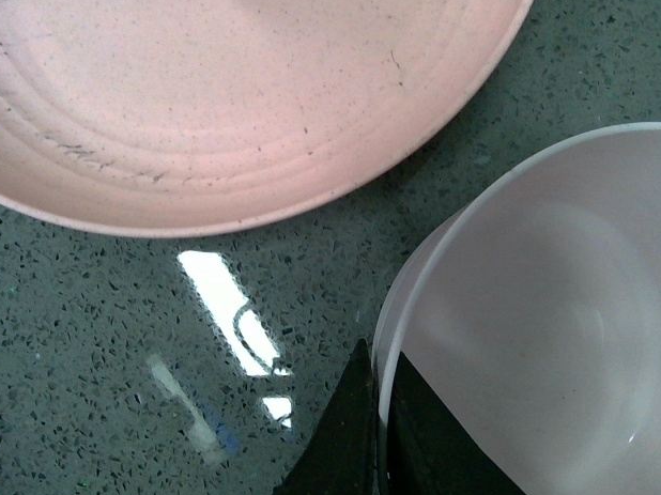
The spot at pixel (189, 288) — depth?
About 0.147m.

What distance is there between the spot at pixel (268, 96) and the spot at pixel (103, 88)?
Roughly 0.058m in a straight line.

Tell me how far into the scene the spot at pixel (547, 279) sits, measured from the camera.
I'd say 0.135m.

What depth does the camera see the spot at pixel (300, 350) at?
Depth: 0.144m.

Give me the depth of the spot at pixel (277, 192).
Its depth is about 0.133m.

